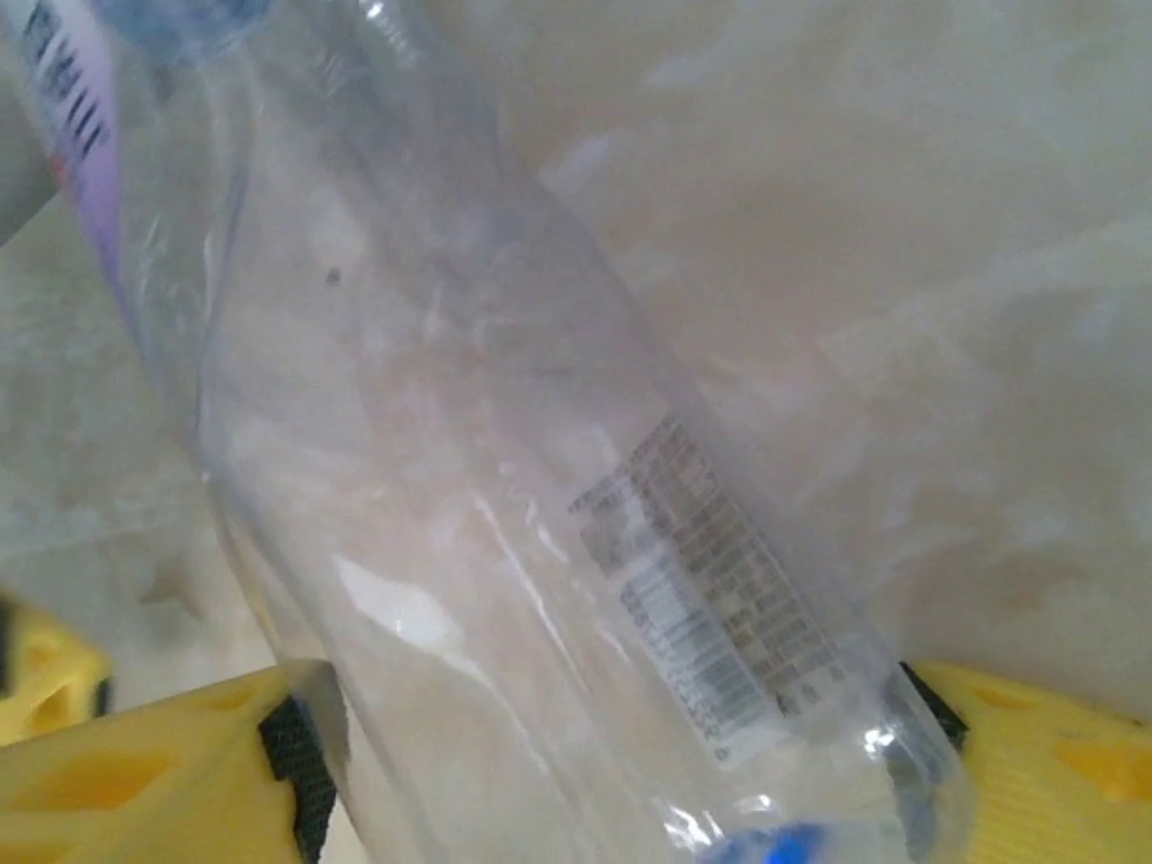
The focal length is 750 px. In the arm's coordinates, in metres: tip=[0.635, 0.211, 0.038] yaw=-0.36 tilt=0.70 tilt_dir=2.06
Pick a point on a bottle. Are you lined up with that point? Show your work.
Bottle: pixel (489, 506)
Where the gripper would land, going straight down: (695, 647)
Offset right in the image ≈ -0.038 m
Offset up in the image ≈ 0.019 m
Image right, in the arm's axes = (cos(yaw), sin(yaw)) = (cos(-0.36), sin(-0.36)) = (0.936, -0.352)
Image up, in the arm's axes = (-sin(yaw), cos(yaw)) = (0.352, 0.936)
Move = offset right · image right + offset up · image up = -0.038 · (0.936, -0.352) + 0.019 · (0.352, 0.936) = (-0.029, 0.031) m
Target = tip + move = (0.635, 0.211) + (-0.029, 0.031) = (0.606, 0.242) m
Distance to move = √((-0.029)² + 0.031²) = 0.042 m
Lined up (within 0.02 m)? 0.042 ≥ 0.02, so no
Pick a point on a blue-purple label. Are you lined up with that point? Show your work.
Blue-purple label: pixel (52, 23)
Where the gripper would land, going straight down: (695, 647)
Offset right in the image ≈ -0.147 m
Offset up in the image ≈ 0.123 m
Image right, in the arm's axes = (cos(yaw), sin(yaw)) = (cos(-0.36), sin(-0.36)) = (0.936, -0.352)
Image up, in the arm's axes = (-sin(yaw), cos(yaw)) = (0.352, 0.936)
Move = offset right · image right + offset up · image up = -0.147 · (0.936, -0.352) + 0.123 · (0.352, 0.936) = (-0.094, 0.167) m
Target = tip + move = (0.635, 0.211) + (-0.094, 0.167) = (0.541, 0.378) m
Distance to move = √((-0.094)² + 0.167²) = 0.192 m
Lined up (within 0.02 m)? 0.192 ≥ 0.02, so no
